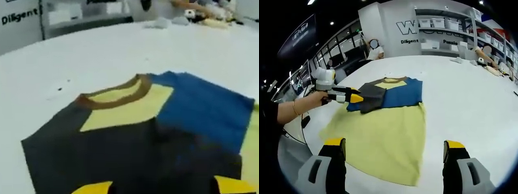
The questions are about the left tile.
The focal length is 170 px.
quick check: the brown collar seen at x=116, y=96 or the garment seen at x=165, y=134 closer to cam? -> The garment
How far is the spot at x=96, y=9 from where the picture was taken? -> Around 244.1 cm
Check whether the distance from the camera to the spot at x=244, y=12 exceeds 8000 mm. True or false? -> False
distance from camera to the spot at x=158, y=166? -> Around 16.4 cm
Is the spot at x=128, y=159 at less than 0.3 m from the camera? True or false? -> True
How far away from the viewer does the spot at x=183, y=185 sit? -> Around 14.0 cm
